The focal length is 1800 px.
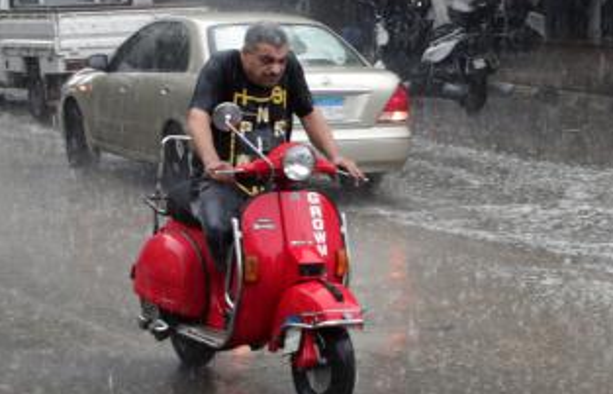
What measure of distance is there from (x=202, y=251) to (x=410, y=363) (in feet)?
3.92

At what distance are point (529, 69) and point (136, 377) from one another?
1938cm

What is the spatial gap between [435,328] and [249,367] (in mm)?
1218

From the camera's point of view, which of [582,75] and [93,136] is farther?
[582,75]

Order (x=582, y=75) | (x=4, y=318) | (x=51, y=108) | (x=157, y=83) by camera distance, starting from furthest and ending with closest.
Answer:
1. (x=582, y=75)
2. (x=51, y=108)
3. (x=157, y=83)
4. (x=4, y=318)

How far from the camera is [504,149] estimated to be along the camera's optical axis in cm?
1781

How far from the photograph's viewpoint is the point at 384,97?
14322 mm

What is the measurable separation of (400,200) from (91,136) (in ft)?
10.8

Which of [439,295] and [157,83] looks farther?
[157,83]

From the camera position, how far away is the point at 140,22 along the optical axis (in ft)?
66.1

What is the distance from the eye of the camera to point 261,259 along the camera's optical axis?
746cm

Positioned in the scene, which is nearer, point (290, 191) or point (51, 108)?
point (290, 191)

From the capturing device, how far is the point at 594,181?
1524 cm

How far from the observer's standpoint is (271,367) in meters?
8.56

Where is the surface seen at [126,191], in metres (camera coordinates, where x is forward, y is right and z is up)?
(14.82, -1.48, 0.05)

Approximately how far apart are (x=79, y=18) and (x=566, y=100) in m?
6.74

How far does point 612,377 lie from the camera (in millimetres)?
8196

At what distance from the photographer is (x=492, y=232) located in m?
12.5

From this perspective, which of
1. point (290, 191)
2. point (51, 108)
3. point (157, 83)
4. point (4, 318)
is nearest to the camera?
point (290, 191)

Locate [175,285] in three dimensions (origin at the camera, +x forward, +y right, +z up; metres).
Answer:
(8.09, -0.59, -0.40)

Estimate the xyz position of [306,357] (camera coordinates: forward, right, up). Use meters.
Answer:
(7.35, 0.00, -0.66)

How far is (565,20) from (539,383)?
23.2 meters

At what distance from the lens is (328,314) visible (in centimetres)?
717
